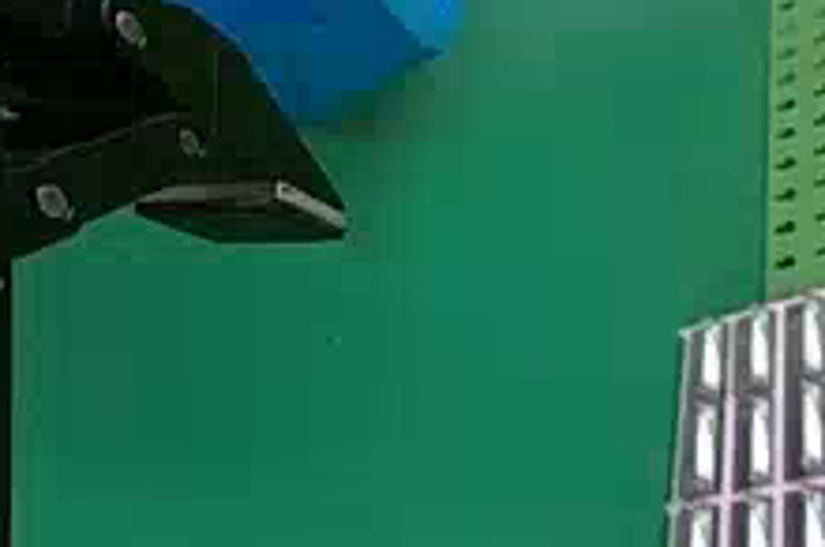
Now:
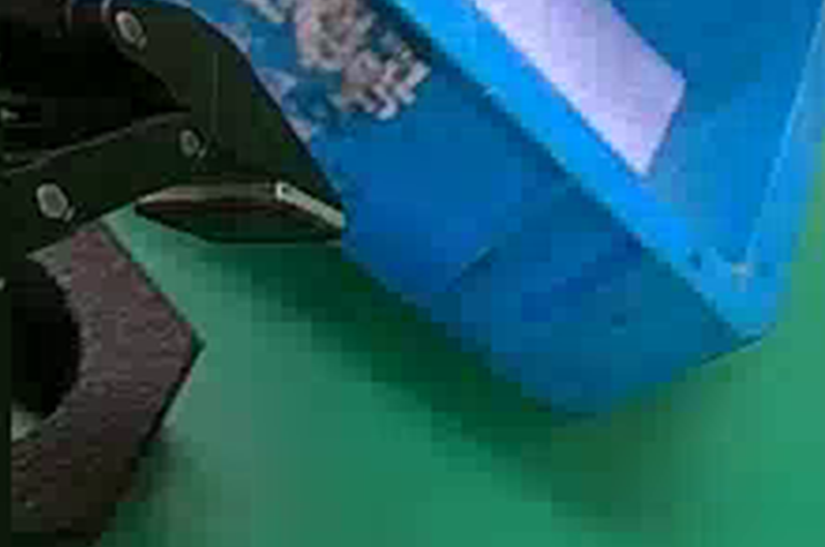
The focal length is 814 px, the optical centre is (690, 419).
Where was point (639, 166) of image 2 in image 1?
out of view
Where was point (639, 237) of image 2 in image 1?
out of view
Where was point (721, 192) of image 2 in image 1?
out of view
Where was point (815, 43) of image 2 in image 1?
out of view
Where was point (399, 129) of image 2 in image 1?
out of view
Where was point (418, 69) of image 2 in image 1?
out of view
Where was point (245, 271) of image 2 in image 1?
out of view
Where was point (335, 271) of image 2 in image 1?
out of view
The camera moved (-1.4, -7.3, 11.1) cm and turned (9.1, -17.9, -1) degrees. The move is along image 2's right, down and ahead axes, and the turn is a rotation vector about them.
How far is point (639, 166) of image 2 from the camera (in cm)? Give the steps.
Match in image 1: out of view, so can't triangulate
Depth ~ 38.2 cm
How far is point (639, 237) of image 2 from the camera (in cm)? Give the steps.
Match in image 1: out of view, so can't triangulate
Depth ~ 22.5 cm
